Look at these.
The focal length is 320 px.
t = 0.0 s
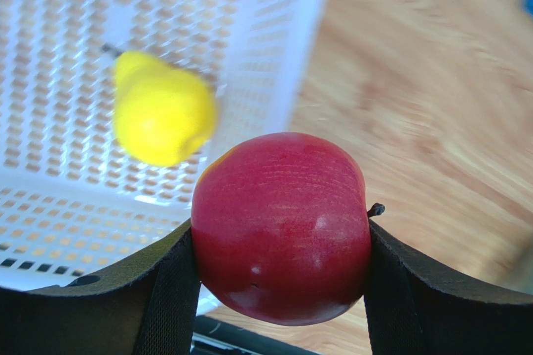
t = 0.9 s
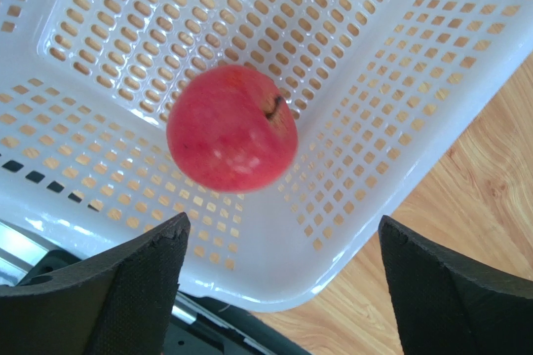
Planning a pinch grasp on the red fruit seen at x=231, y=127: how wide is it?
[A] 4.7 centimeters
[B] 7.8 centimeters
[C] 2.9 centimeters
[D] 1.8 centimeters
B
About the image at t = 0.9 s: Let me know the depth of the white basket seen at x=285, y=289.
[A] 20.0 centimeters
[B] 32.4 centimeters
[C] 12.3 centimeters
A
